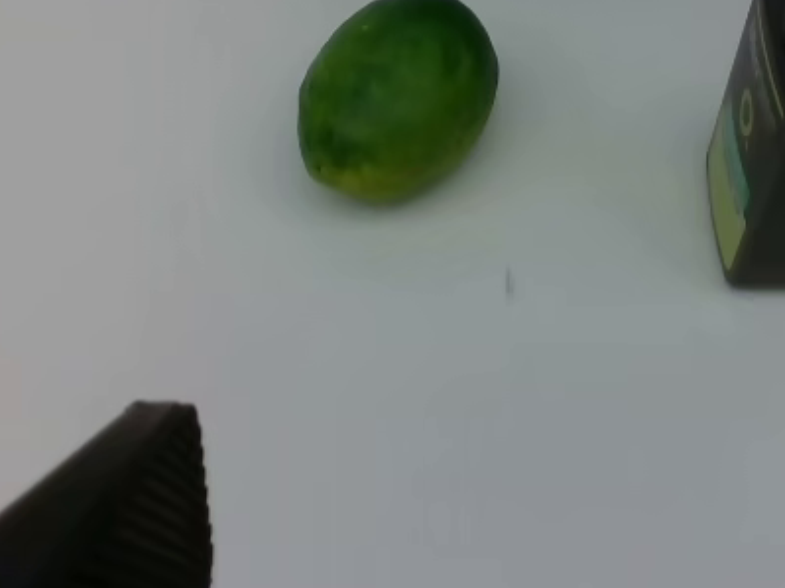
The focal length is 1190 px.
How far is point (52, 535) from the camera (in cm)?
9.3
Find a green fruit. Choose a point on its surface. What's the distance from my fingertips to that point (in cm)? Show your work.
Where the fingertips would meet: at (544, 432), depth ≈ 12.4 cm
Green fruit: at (398, 91), depth ≈ 39.2 cm
Forward = object depth − fingertip depth = 39.2 − 12.4 = 26.8 cm
Right of the fingertips ≈ -4.1 cm
Down from the fingertips ≈ -4.7 cm
Straight-line distance = √(forward² + right² + down²) = √(26.8² + (-4.1)² + (-4.7)²) = 27.5 cm
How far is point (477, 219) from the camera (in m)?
0.440
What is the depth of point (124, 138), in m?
0.451
